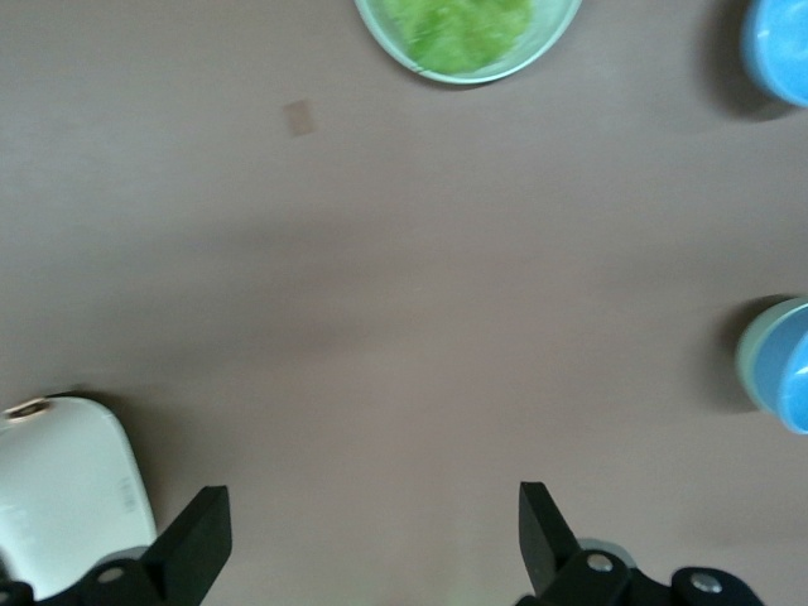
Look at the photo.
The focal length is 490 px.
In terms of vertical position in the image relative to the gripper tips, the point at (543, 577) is further down.
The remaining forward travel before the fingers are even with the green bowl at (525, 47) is 11.1in.
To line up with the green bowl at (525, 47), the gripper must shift right.
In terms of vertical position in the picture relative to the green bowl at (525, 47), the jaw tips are further down.
